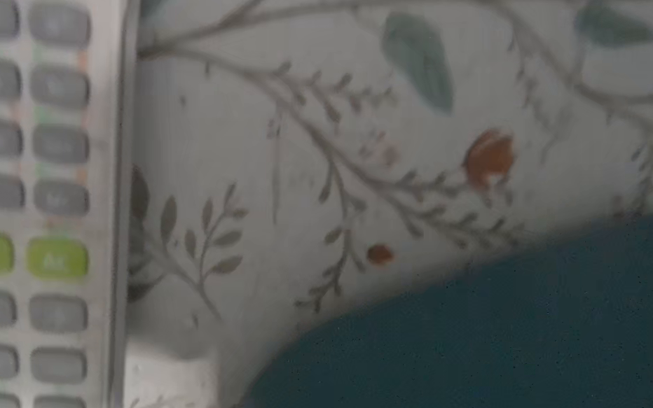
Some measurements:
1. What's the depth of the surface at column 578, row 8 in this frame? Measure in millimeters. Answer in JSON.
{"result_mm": 112}
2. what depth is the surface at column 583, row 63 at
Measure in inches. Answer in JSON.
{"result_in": 4.5}
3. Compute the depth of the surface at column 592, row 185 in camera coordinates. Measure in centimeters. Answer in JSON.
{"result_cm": 12.4}
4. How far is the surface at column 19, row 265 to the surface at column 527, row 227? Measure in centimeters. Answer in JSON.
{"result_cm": 11.2}
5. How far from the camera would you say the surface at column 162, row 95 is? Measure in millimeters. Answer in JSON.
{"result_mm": 93}
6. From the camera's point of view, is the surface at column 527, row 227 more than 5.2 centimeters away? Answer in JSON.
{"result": true}
